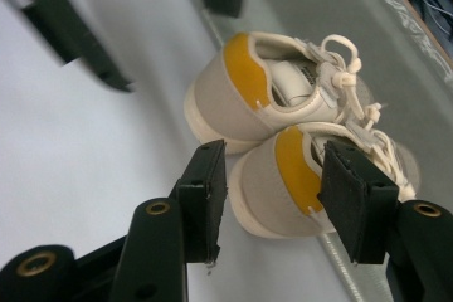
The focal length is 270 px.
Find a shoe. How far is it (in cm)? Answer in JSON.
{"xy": [267, 71], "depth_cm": 13.7}
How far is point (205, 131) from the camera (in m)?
0.168
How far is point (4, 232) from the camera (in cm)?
14.9
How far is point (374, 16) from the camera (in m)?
0.328
